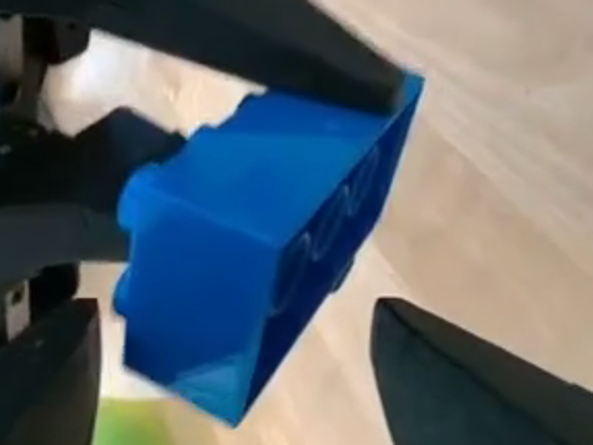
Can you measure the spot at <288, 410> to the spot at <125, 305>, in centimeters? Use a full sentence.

In the real scene, the spot at <288, 410> and the spot at <125, 305> are separated by 20.9 cm, point to point.

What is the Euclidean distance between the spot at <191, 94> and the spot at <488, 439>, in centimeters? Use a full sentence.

The distance of the spot at <191, 94> from the spot at <488, 439> is about 32.2 cm.

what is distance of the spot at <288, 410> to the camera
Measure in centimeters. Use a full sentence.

The camera sees the spot at <288, 410> at a depth of 29.3 cm.

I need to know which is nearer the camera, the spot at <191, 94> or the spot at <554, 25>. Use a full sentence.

Of the spot at <191, 94> and the spot at <554, 25>, the camera is closer to the spot at <554, 25>.

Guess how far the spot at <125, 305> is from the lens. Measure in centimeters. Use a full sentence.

Relative to the camera, the spot at <125, 305> sits at a depth of 9.7 cm.

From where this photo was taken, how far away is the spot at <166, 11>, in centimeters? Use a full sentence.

By my estimate, the spot at <166, 11> is 10.7 cm from the camera.

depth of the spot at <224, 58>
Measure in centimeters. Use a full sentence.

The distance between the lens and the spot at <224, 58> is 11.0 cm.

